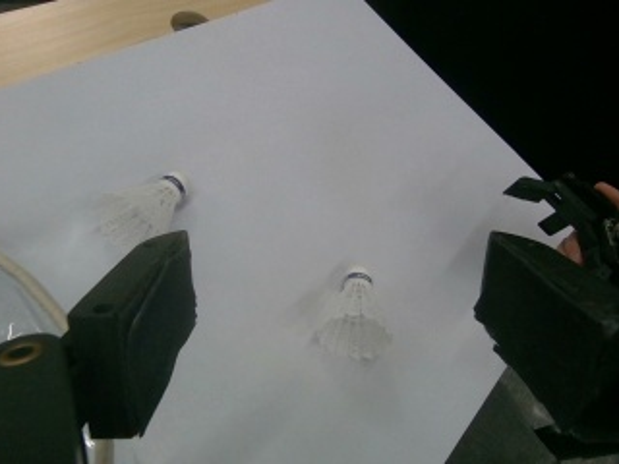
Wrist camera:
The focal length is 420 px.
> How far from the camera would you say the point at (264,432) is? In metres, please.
Approx. 0.322 m.
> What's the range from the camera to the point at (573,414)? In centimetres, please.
Approx. 7.2 cm.
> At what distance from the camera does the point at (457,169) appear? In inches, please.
Approx. 20.5 in.
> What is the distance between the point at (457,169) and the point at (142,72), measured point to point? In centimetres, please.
Approx. 37.5 cm.
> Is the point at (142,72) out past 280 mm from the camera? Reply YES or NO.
YES.
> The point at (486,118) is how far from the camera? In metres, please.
Approx. 0.605 m.
